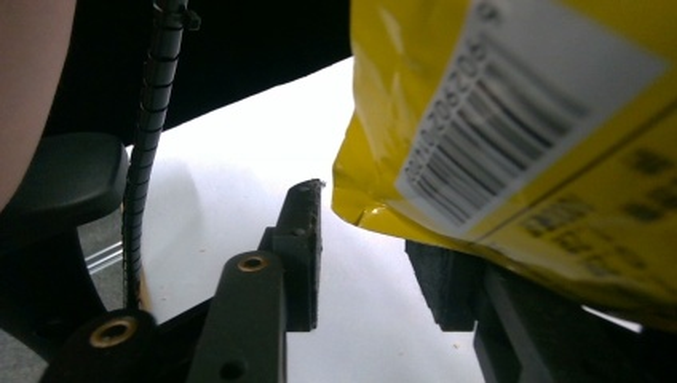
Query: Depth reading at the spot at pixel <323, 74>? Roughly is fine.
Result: 41 centimetres
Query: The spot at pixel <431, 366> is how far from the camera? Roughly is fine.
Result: 18 centimetres
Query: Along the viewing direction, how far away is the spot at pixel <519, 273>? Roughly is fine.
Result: 7 centimetres
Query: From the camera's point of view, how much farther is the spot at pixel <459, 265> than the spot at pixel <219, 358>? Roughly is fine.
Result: 3 centimetres
